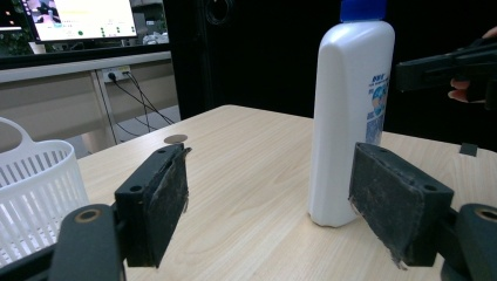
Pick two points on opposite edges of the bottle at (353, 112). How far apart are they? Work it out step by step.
True span ≈ 6.7 cm
Opposite edges: (314, 107), (383, 116)
Span in the image = √((383 − 314)² + (116 − 107)²) = 70 px
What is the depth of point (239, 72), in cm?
147.8
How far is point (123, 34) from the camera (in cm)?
179.0
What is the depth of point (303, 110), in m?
1.33
